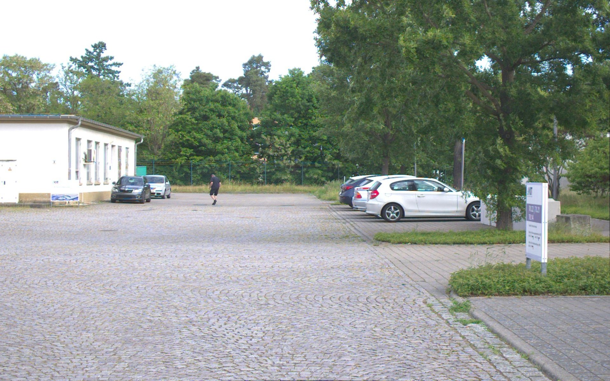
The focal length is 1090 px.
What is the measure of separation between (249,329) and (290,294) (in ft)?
10.3

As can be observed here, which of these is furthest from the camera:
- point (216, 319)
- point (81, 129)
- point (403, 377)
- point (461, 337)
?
point (81, 129)

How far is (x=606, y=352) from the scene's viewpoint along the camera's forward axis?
9.06 m

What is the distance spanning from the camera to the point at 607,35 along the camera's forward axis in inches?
868

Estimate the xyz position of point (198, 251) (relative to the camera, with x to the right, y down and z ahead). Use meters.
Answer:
(-2.01, 1.25, 21.05)

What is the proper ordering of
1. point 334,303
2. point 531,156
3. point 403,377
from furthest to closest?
point 531,156
point 334,303
point 403,377

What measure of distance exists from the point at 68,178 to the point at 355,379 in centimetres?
4386

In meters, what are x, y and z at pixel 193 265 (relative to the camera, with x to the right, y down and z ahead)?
(-1.81, 1.29, 17.93)

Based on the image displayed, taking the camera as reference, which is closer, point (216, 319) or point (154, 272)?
point (216, 319)

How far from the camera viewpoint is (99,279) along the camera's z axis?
15662 mm

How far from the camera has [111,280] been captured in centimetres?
1545

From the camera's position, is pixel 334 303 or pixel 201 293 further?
pixel 201 293

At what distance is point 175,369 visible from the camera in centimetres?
854

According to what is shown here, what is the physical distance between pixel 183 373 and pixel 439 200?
26373 mm

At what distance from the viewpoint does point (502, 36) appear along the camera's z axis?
21.5m

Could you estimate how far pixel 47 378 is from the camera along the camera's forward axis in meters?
8.19

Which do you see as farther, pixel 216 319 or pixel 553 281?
pixel 553 281

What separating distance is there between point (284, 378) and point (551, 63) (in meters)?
19.5

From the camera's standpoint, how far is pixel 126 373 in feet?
27.8

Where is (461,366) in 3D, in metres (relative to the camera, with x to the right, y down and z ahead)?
(1.25, 1.41, 8.58)

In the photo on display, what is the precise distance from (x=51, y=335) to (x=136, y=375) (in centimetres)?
244

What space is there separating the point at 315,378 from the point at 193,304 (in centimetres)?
478

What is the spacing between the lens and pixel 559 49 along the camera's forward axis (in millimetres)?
24954
